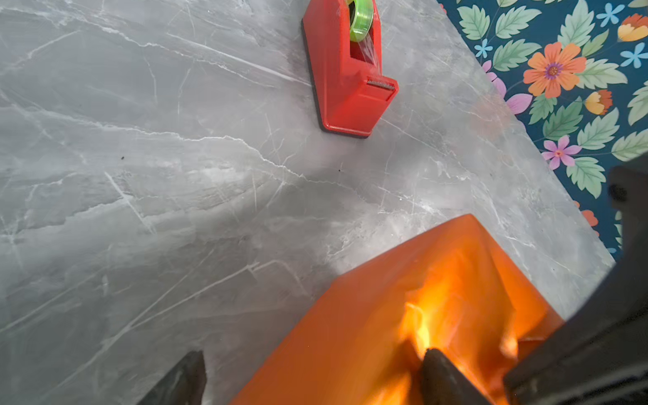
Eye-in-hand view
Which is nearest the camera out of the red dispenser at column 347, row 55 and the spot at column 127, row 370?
the spot at column 127, row 370
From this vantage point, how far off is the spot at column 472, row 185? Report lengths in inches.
about 15.4 in
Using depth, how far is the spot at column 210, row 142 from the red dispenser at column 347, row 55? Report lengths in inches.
about 6.0 in
